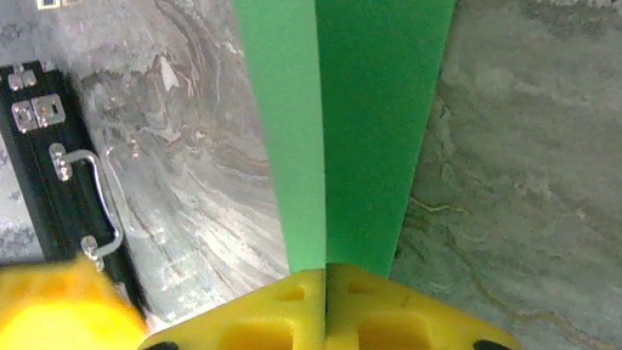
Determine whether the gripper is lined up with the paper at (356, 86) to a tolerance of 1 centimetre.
no
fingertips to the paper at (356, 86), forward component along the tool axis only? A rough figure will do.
4 centimetres
